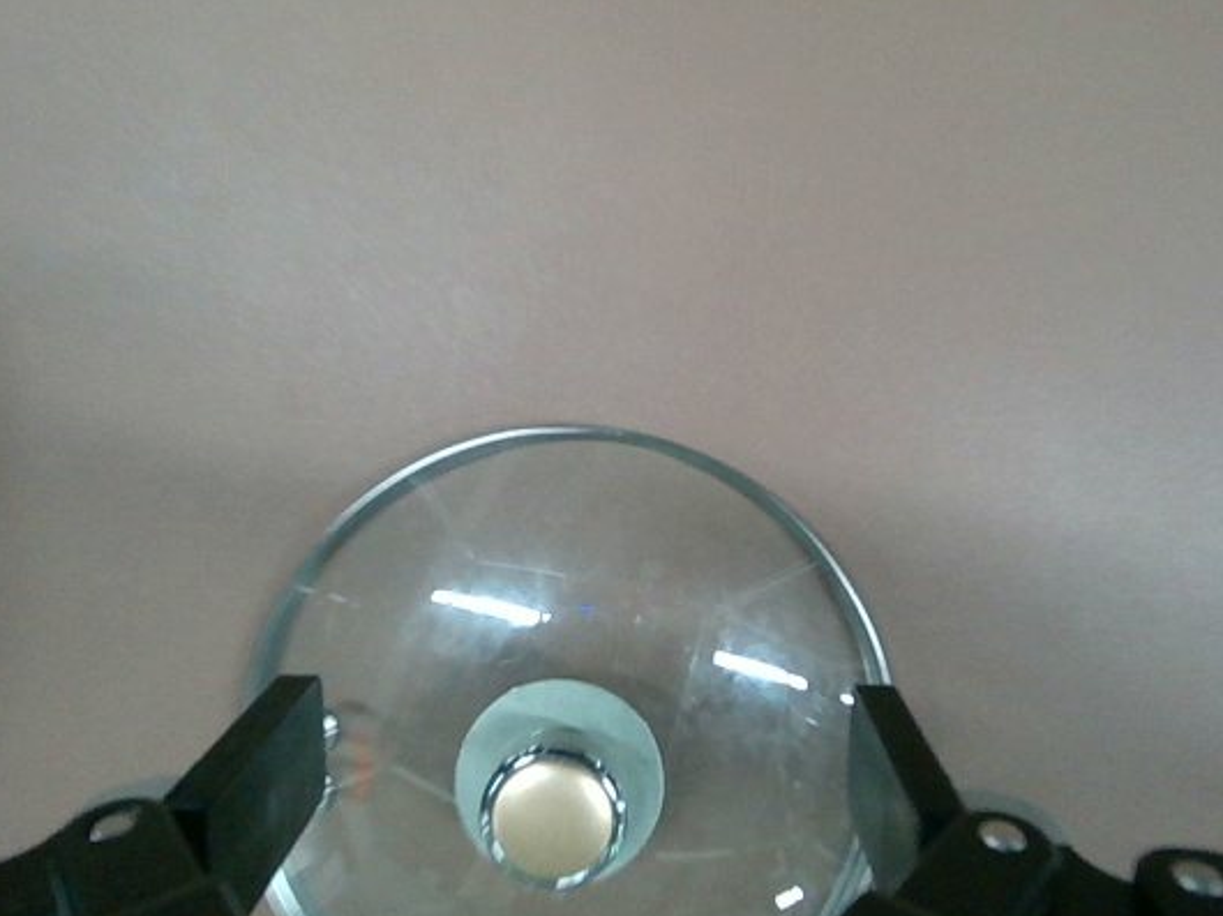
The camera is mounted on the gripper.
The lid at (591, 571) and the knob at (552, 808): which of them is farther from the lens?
The lid
